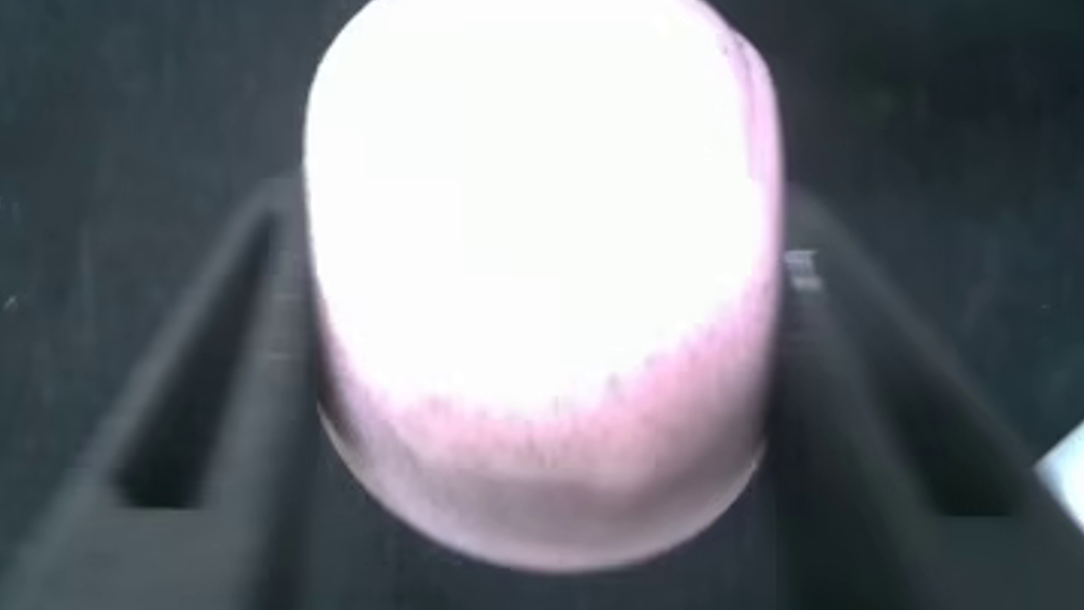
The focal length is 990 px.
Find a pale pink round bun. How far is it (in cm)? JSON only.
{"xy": [538, 240], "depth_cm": 9.1}
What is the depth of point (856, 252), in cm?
10.2
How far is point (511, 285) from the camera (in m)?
0.09
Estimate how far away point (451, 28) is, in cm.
9.9
